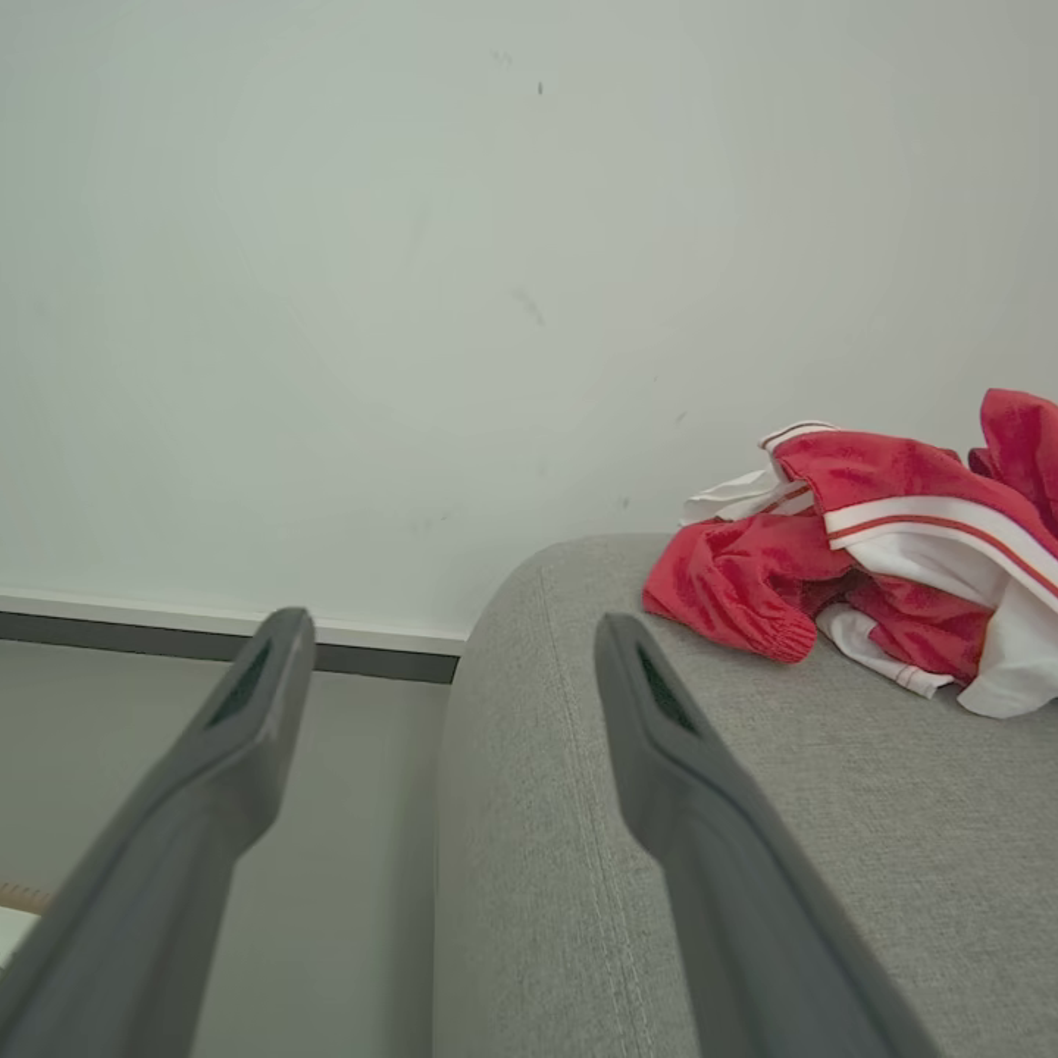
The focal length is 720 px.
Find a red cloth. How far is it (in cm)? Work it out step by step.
Location: (748, 575)
Edges: (673, 538), (824, 605)
Apparent size = sqrt((824 - 673)^2 + (605 - 538)^2) = 165 px
Actual size: about 8.4 cm
Depth = focal length * actual size / apparent size = 720 * 8.4 / 165 = 36.7 cm
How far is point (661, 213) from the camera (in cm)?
59.2
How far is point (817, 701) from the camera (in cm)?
31.9
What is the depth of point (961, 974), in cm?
21.3
